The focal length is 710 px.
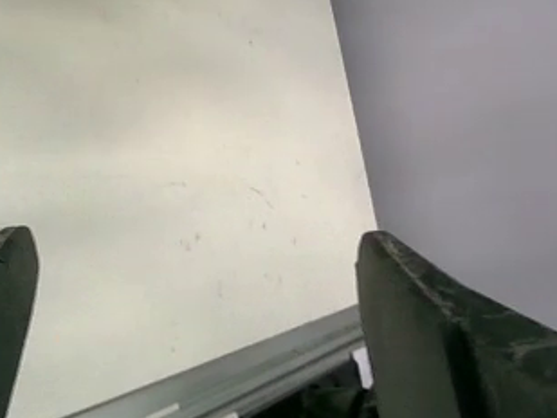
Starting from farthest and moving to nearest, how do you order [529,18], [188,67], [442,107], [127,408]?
1. [442,107]
2. [529,18]
3. [188,67]
4. [127,408]

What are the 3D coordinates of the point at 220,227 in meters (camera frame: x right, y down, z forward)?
(-0.054, 0.017, 0.650)

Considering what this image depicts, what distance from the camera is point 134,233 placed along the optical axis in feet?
1.85

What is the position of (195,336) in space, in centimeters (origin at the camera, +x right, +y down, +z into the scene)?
(-7.1, 10.7, 60.4)

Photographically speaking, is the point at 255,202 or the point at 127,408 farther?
the point at 255,202

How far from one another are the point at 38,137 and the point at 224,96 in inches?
8.98

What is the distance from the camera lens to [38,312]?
1.579 ft

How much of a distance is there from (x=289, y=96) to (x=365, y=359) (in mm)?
307

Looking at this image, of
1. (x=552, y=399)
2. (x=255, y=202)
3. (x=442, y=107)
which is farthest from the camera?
(x=442, y=107)

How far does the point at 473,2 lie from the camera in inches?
33.47

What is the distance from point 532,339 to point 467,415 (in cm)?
1.3

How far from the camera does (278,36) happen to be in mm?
780

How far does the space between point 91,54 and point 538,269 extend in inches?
22.51

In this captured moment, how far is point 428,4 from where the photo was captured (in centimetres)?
87.9

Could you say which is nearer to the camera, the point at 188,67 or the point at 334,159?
the point at 188,67

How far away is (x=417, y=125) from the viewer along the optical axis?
904 millimetres

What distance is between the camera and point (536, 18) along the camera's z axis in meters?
0.82

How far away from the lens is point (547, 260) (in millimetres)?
844

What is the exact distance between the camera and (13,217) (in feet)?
1.56

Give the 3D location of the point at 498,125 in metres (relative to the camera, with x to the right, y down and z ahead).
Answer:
(0.258, -0.100, 0.853)

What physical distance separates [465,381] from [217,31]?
0.64 meters

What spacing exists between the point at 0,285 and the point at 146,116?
1.585 feet

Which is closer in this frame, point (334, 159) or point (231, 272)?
point (231, 272)
